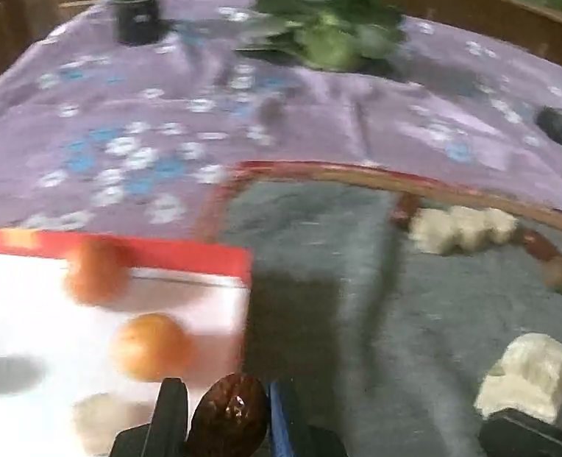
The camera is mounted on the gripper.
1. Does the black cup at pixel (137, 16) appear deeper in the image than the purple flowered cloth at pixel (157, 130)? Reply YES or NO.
YES.
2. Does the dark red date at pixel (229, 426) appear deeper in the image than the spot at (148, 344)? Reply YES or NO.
NO.
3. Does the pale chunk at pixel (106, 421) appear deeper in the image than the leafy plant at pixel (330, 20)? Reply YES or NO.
NO.
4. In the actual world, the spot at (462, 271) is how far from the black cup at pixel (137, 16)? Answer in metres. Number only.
0.447
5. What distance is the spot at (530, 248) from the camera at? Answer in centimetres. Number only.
29.4
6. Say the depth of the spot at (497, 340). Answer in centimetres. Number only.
24.1
